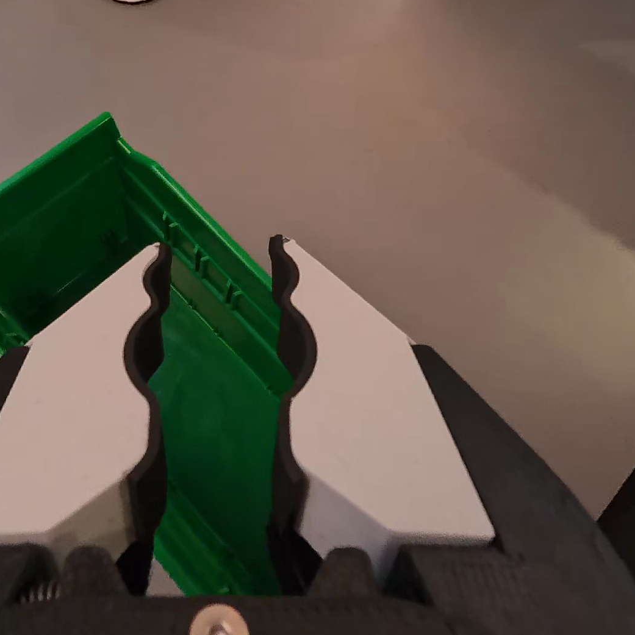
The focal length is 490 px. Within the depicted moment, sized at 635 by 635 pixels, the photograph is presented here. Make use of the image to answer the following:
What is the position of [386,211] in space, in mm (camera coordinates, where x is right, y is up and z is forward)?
(41, 72, 347)

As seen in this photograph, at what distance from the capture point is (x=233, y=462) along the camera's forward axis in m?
0.275

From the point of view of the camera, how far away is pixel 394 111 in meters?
0.371

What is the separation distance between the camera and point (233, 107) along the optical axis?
1.118 feet

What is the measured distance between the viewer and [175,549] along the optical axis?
0.188m

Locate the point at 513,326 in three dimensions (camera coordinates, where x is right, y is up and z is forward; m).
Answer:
(0.118, -0.005, 0.347)

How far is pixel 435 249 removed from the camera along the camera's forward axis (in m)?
0.348

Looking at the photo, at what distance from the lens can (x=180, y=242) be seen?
0.769 feet

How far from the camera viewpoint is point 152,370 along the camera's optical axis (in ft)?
0.341

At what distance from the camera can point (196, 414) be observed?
0.277m

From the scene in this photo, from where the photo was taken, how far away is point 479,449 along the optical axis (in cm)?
8.0
